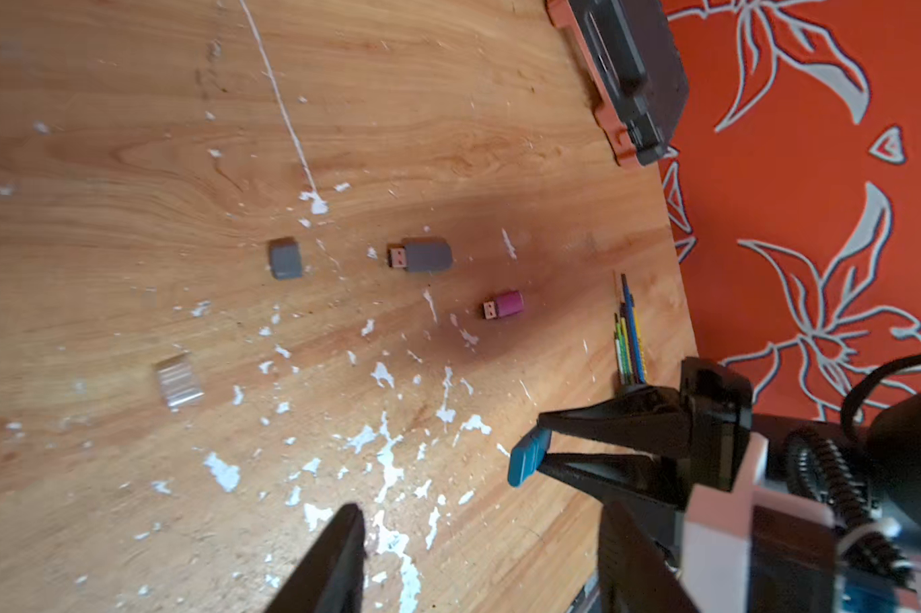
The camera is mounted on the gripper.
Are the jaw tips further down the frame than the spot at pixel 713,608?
No.
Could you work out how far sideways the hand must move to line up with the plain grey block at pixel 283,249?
0.105 m left.
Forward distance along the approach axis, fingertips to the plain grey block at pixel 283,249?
0.156 m.
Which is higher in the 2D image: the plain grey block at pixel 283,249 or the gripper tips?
The plain grey block at pixel 283,249.
